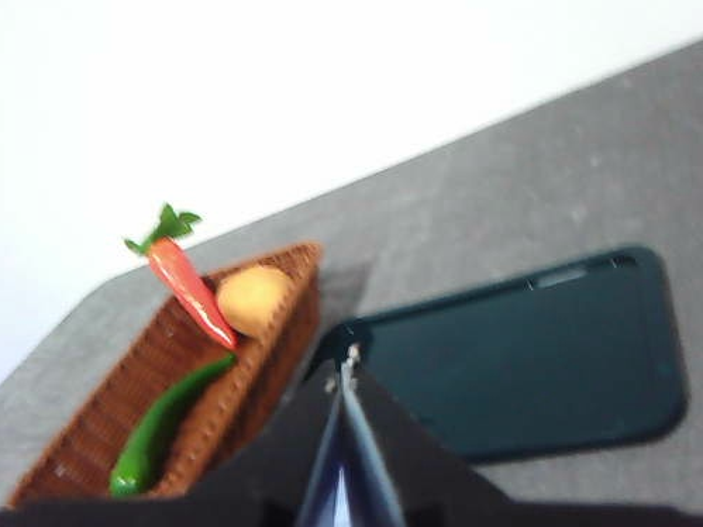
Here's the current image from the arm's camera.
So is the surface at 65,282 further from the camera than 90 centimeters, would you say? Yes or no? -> yes
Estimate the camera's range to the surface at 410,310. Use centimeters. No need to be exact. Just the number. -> 52
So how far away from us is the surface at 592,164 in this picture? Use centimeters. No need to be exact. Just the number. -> 57
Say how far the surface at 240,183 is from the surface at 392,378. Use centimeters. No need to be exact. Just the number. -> 53
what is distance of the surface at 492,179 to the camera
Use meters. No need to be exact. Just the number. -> 0.65
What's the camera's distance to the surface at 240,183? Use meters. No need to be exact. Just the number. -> 0.91
